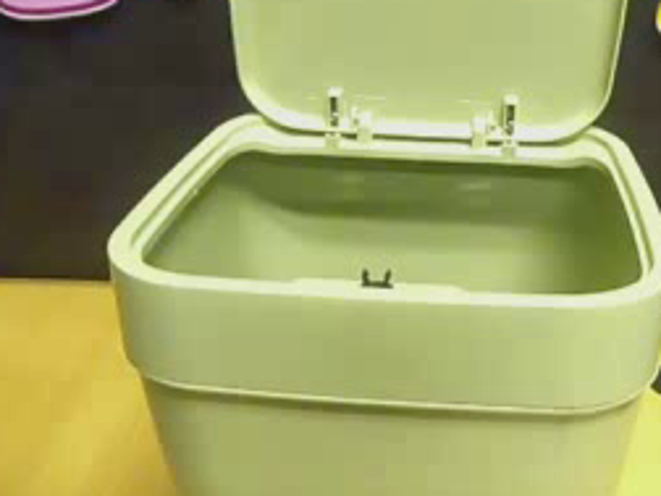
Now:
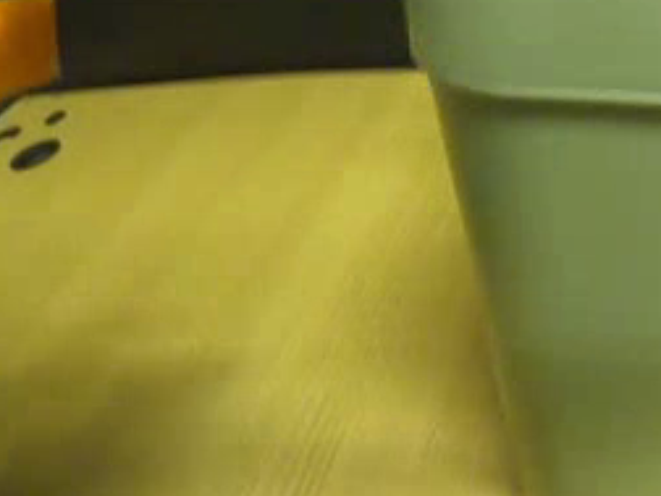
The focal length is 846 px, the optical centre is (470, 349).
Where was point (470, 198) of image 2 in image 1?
[166, 445]
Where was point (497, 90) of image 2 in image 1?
[175, 384]
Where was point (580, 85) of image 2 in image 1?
[232, 386]
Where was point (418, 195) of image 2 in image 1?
[147, 401]
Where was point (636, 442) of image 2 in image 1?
out of view
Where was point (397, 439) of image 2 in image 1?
out of view
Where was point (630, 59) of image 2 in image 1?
[262, 371]
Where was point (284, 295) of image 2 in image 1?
[37, 487]
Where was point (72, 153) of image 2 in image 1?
out of view
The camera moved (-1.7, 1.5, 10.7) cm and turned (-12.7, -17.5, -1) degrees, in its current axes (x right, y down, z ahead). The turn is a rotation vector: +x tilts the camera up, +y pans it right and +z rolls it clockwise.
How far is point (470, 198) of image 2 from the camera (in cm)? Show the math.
Same point in image 1: (166, 445)
Lens distortion: too large to triangulate
Estimated depth: about 21.7 cm
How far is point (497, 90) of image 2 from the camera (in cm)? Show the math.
Same point in image 1: (175, 384)
Lens distortion: too large to triangulate
Estimated depth: about 17.9 cm
